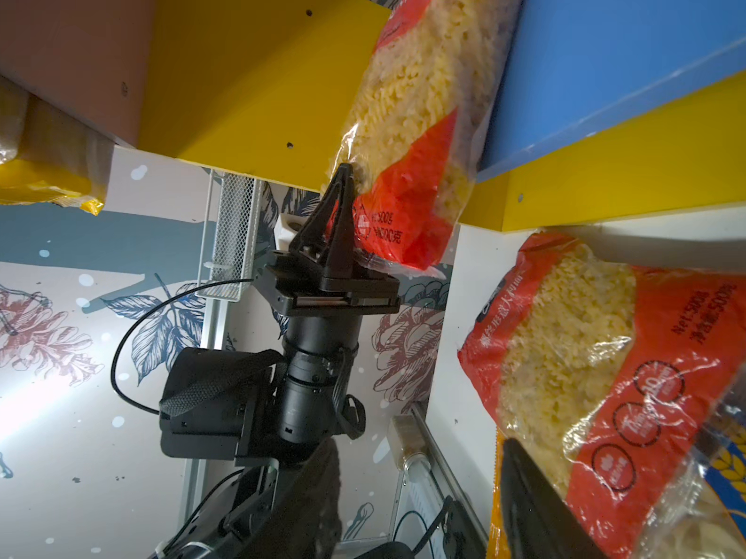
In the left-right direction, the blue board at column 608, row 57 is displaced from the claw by 7 centimeters to the right.
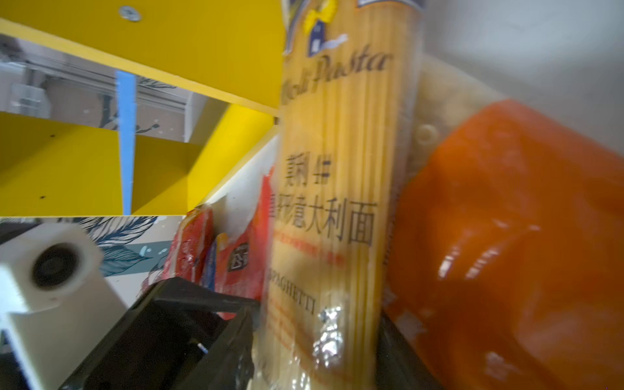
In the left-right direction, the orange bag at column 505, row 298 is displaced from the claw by 6 centimeters to the right.
